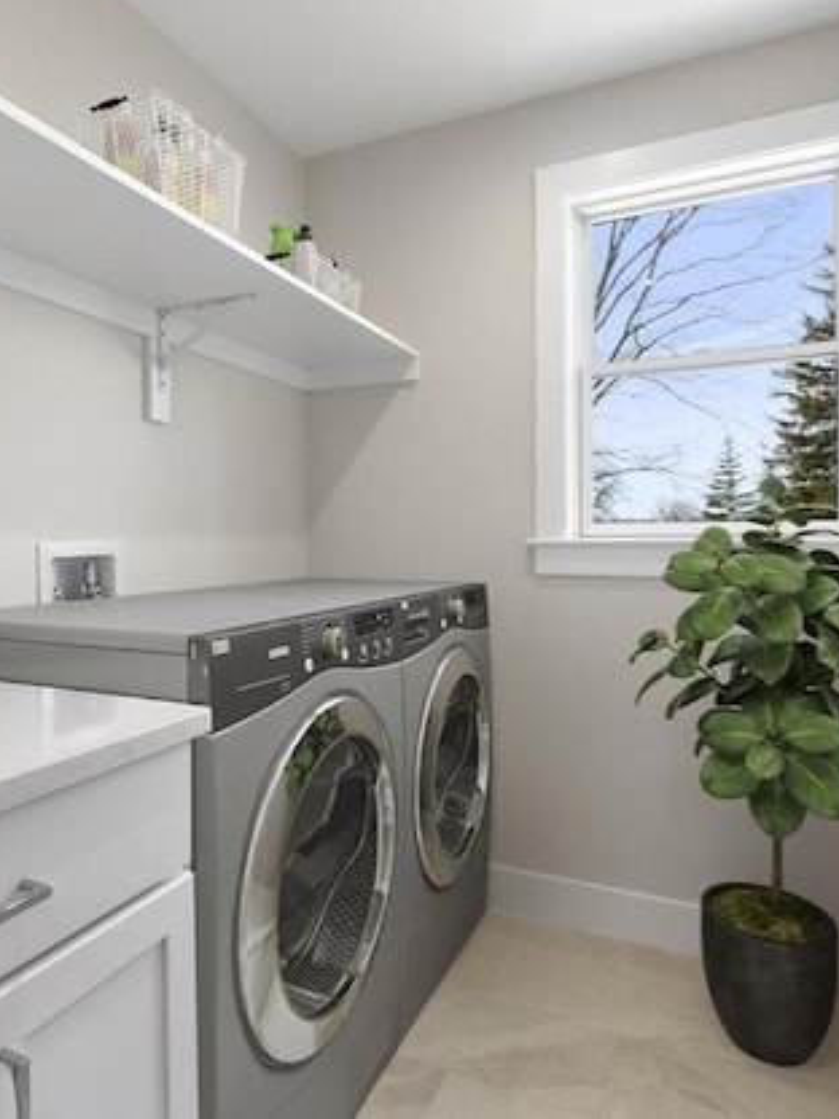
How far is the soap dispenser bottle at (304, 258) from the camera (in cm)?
196.9
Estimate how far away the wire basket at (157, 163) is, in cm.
144.4
